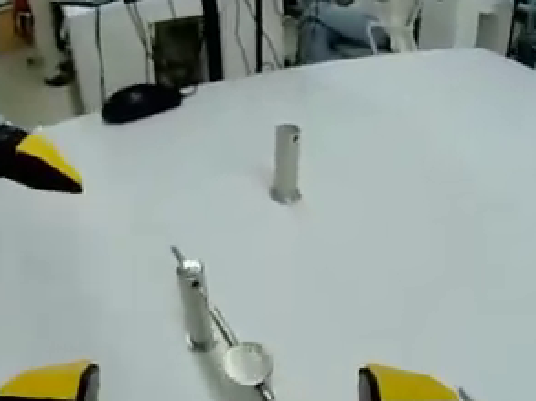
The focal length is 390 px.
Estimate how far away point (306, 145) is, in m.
0.405
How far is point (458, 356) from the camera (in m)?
0.189
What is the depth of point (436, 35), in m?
2.710
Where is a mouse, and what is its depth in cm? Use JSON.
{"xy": [141, 101], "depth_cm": 48.5}
